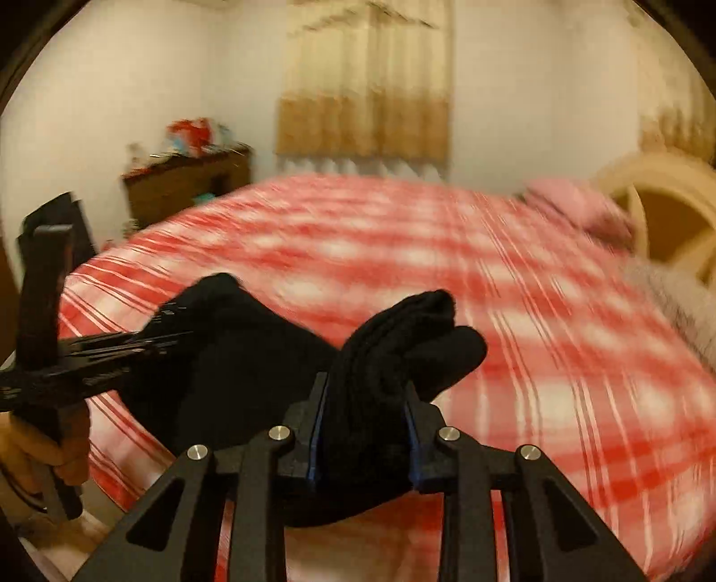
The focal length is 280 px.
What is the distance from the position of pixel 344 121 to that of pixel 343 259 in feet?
6.627

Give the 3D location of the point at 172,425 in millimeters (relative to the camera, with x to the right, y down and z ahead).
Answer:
(-139, 88, 157)

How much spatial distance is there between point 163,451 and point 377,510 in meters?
0.188

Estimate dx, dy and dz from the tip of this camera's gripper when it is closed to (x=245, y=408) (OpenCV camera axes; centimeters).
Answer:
(-8.0, 3.4, 4.1)

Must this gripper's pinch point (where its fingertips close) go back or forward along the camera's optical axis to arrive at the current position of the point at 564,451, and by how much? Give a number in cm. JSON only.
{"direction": "forward", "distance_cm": 4.2}

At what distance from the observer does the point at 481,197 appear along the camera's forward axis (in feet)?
3.863

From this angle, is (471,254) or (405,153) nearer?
(471,254)

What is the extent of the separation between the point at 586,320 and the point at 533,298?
110 mm

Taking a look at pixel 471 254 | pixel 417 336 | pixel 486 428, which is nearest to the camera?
pixel 417 336

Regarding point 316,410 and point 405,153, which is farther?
point 405,153

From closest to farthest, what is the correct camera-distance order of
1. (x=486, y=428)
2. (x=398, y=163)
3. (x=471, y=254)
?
(x=486, y=428)
(x=471, y=254)
(x=398, y=163)

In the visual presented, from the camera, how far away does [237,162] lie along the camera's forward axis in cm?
209.1

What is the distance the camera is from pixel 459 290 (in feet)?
1.363

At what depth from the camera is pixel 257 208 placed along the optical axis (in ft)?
2.609

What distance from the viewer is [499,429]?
0.679ft

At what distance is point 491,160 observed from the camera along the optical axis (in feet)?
5.914

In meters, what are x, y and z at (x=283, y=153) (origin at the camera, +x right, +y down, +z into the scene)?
(-0.682, -1.408, 2.156)

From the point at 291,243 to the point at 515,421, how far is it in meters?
0.504

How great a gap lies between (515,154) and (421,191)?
1.339 meters

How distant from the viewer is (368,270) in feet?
1.509

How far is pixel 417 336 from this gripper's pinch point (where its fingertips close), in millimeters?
35

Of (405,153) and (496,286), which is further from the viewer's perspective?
(405,153)

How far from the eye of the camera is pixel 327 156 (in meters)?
2.155

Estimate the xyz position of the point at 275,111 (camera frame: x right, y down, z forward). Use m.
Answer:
(-0.768, -1.832, 1.995)

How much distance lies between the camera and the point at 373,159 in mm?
2082

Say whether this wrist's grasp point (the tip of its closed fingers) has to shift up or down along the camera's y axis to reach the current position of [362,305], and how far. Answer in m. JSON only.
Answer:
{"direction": "up", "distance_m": 0.040}

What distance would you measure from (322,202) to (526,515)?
927mm
